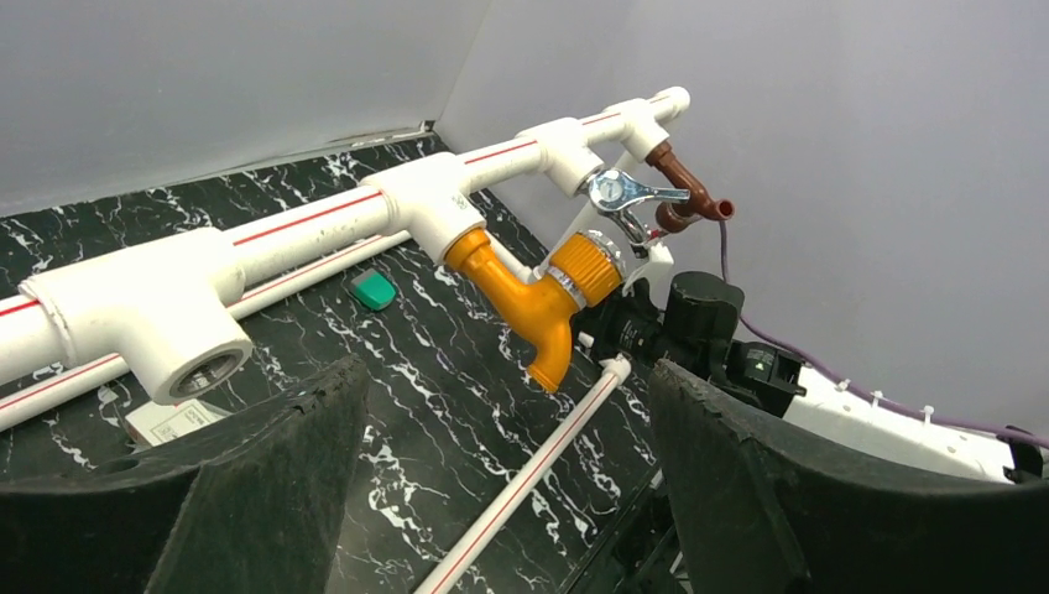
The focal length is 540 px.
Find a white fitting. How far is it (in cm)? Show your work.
Location: (136, 302)
Edges: (122, 250), (167, 404)
Size in pixels = sqrt((167 - 122)^2 + (404 - 250)^2) = 160 px
True size ≈ 5.7 cm
Distance = focal length * true size / size in pixels = 540 * 5.7 / 160 = 19.2 cm
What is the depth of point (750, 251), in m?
0.784
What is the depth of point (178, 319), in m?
0.187
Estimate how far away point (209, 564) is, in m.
0.071
